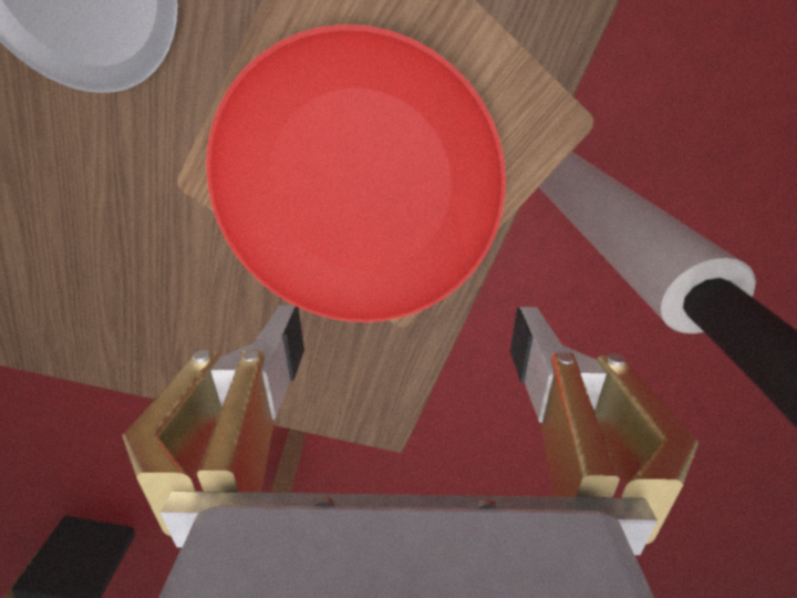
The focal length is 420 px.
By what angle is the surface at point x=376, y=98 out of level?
about 0°
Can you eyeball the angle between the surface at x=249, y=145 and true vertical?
about 58°
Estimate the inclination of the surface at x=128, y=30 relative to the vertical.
about 90°
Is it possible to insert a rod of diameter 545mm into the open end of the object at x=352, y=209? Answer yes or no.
no
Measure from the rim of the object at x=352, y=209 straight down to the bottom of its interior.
about 33mm
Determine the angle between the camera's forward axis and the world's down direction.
about 31°
